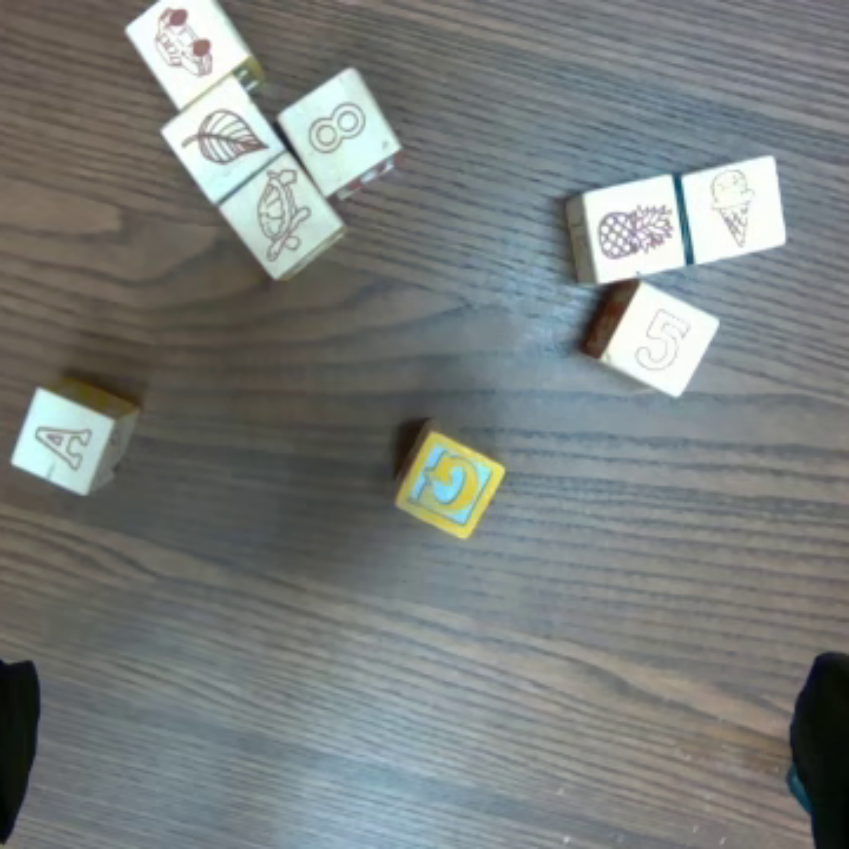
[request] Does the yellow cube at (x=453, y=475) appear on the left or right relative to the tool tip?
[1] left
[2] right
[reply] [2]
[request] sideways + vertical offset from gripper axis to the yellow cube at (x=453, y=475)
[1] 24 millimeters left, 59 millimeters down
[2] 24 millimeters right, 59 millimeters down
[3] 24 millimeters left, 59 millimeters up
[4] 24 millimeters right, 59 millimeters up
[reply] [2]
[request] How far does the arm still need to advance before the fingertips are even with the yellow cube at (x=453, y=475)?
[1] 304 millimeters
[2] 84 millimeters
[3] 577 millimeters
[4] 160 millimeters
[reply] [4]
